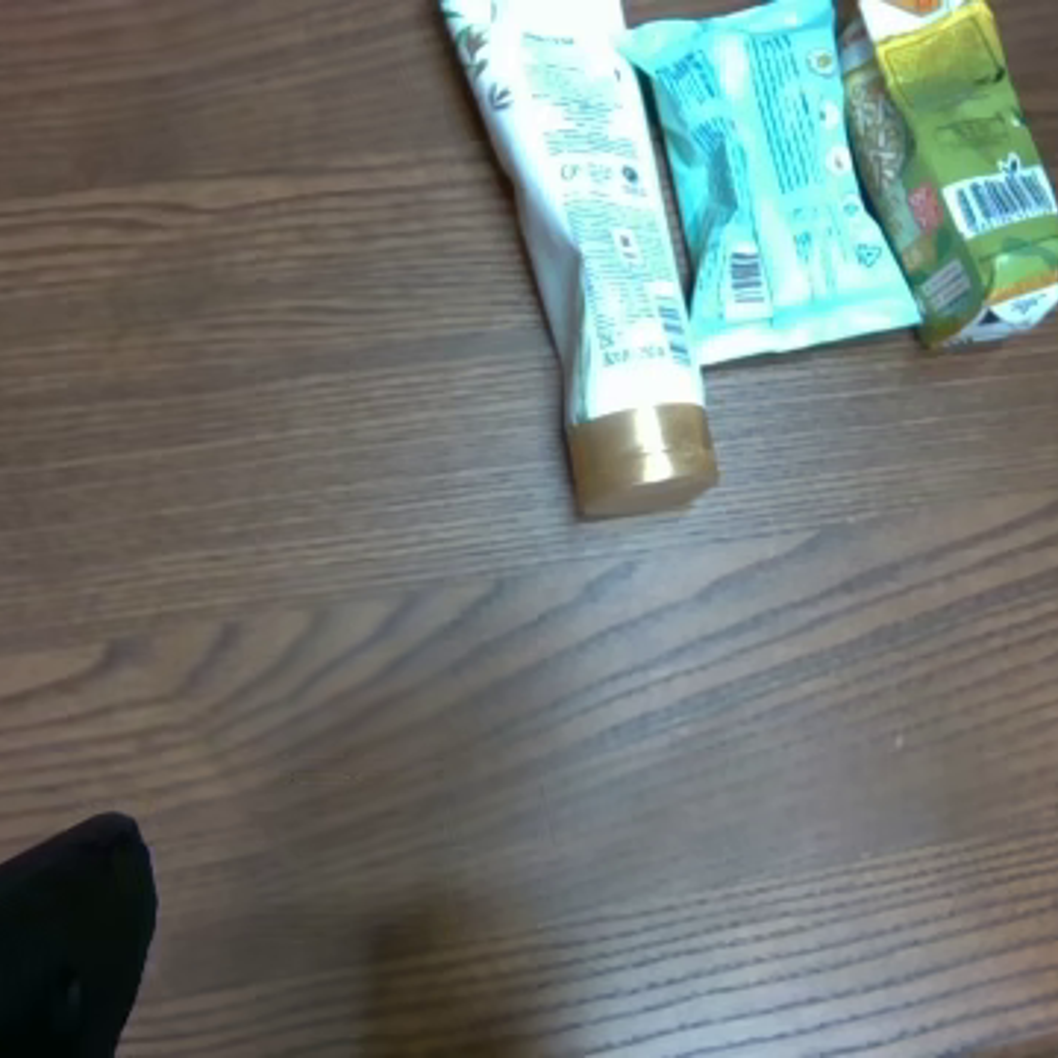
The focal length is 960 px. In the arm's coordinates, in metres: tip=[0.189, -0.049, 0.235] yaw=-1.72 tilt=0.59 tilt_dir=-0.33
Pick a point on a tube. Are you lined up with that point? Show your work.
Tube: at (551, 74)
Where the gripper would land: (549, 709)
Gap right in the picture ≈ -0.006 m
Gap up in the picture ≈ 0.219 m
Picture right, in the arm's axes = (cos(yaw), sin(yaw)) = (cos(-1.72), sin(-1.72)) = (-0.149, -0.989)
Picture up, in the arm's axes = (-sin(yaw), cos(yaw)) = (0.989, -0.149)
Move = gap right × picture right + gap up × picture up = -0.006 × (-0.149, -0.989) + 0.219 × (0.989, -0.149) = (0.217, -0.027) m
Target = tip + move = (0.189, -0.049) + (0.217, -0.027) = (0.406, -0.076) m
Length of the move = √(0.217² + (-0.027)²) = 0.219 m
Lined up (within 0.02 m)? 0.219 ≥ 0.02, so no
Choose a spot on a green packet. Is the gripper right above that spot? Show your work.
Green packet: at (956, 177)
Where the gripper would land: (549, 709)
Gap right in the picture ≈ 0.130 m
Gap up in the picture ≈ 0.179 m
Picture right, in the arm's axes = (cos(yaw), sin(yaw)) = (cos(-1.72), sin(-1.72)) = (-0.149, -0.989)
Picture up, in the arm's axes = (-sin(yaw), cos(yaw)) = (0.989, -0.149)
Move = gap right × picture right + gap up × picture up = 0.130 × (-0.149, -0.989) + 0.179 × (0.989, -0.149) = (0.158, -0.155) m
Target = tip + move = (0.189, -0.049) + (0.158, -0.155) = (0.347, -0.204) m
Length of the move = √(0.158² + (-0.155)²) = 0.221 m
Lined up (within 0.02 m)? 0.221 ≥ 0.02, so no
